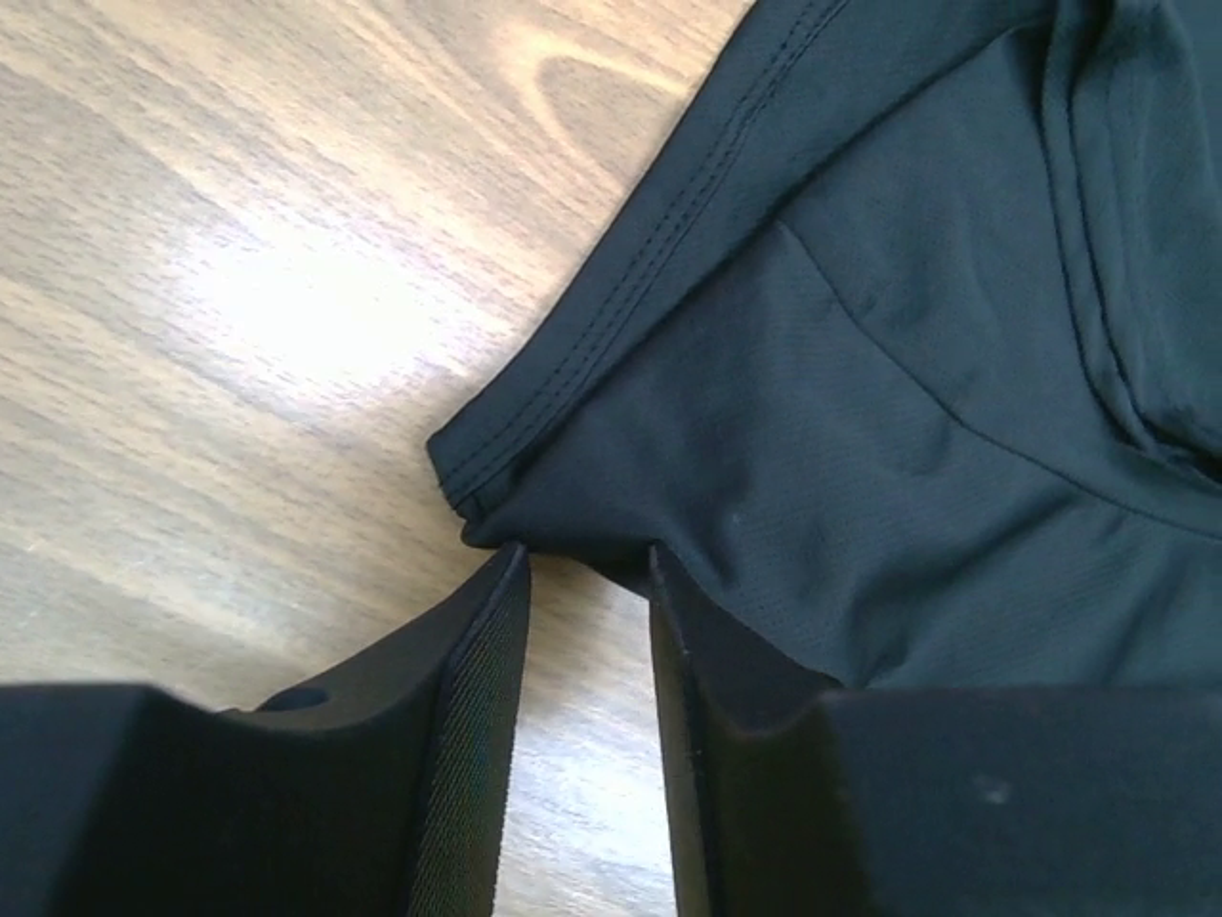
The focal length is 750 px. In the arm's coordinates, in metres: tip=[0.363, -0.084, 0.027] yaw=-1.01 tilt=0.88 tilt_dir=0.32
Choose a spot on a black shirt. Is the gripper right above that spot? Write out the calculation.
Black shirt: at (917, 383)
Spot straight below the gripper: (572, 555)
Error right in the picture ~ 0.086 m
Error up in the picture ~ 0.038 m
Picture right, in the arm's axes = (cos(yaw), sin(yaw)) = (cos(-1.01), sin(-1.01)) = (0.532, -0.847)
Picture up, in the arm's axes = (-sin(yaw), cos(yaw)) = (0.847, 0.532)
Move = error right * picture right + error up * picture up = 0.086 * (0.532, -0.847) + 0.038 * (0.847, 0.532) = (0.078, -0.053) m
Target = tip + move = (0.363, -0.084) + (0.078, -0.053) = (0.441, -0.137) m
Length of the move = sqrt(0.078**2 + (-0.053)**2) = 0.094 m
Lined up (within 0.02 m)? 0.094 >= 0.02, so no
